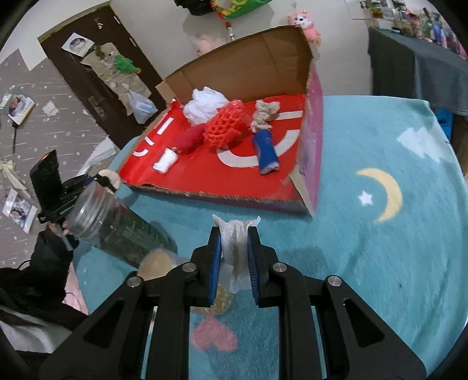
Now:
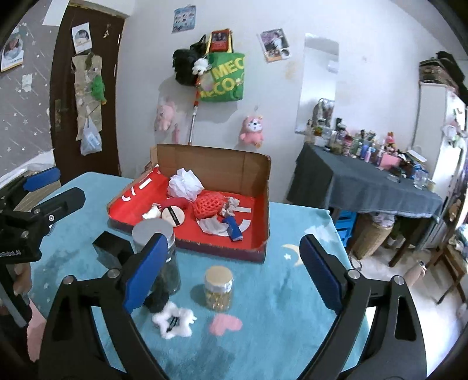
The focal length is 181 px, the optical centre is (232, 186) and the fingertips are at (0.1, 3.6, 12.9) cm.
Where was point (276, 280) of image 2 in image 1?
[332, 255]
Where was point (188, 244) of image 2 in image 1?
[189, 196]
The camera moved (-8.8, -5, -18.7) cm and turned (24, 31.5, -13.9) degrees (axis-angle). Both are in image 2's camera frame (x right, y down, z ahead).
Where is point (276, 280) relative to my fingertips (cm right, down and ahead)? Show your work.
Match in image 1: (332, 255)
Lens distortion: noticeable, but triangulation still works here
Corrected for the turn = (332, 255) rotated by (-24, -31.5, 13.9) degrees = (203, 365)
Parallax in y = 365 - 280 = 85 px
Pixels from centre = 365 - 186 = 179 px
Depth = (focal length × move down - pixels from centre × move ahead) / parallax = (181 × (-5) - 179 × (-18.7)) / 85 = (-905 - (-3347.3)) / 85 = 2442.3 / 85 = 28.7 cm
Right of the camera ≈ 7.9 cm
Down from the camera ≈ 16.8 cm
From the fingertips = (right, down, depth) - fingertips = (7.9, 16.8, 28.7) - (0.1, 3.6, 12.9) = (7.8, 13.2, 15.8) cm
Between the fingers? no
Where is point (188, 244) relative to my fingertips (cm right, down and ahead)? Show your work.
Match in image 1: (189, 196)
Lens distortion: small
Corrected for the turn = (189, 196) rotated by (-24, -31.5, 13.9) degrees = (19, 268)
Parallax in x = 19 - 188 = -169 px
Pixels from centre = 19 - 232 = -213 px
Depth = (focal length × move right - pixels from centre × move ahead) / parallax = (181 × (-8.8) - (-213) × (-18.7)) / (-169) = (-1592.8 - 3983.1) / (-169) = -5575.9 / (-169) = 33.0 cm
Right of the camera ≈ -8.4 cm
Down from the camera ≈ 11.2 cm
From the fingertips = (right, down, depth) - fingertips = (-8.4, 11.2, 33.0) - (0.1, 3.6, 12.9) = (-8.5, 7.6, 20.1) cm
Between the fingers? no
